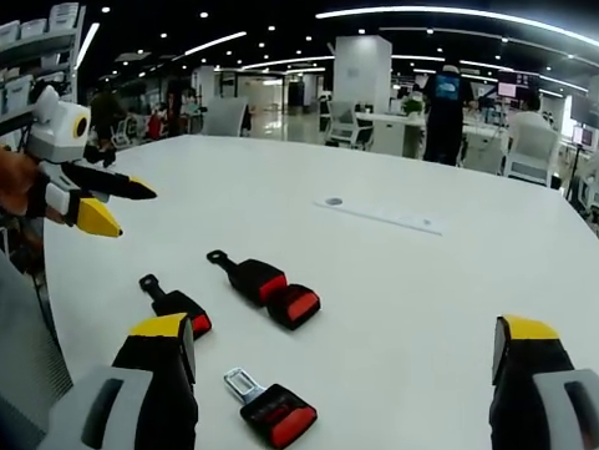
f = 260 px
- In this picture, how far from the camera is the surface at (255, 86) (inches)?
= 227.3
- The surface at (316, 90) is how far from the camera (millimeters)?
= 5497
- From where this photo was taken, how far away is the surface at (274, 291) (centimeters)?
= 32.0
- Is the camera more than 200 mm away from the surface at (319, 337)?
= Yes
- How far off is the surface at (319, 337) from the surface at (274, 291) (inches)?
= 3.2
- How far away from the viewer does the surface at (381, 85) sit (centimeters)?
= 458.7
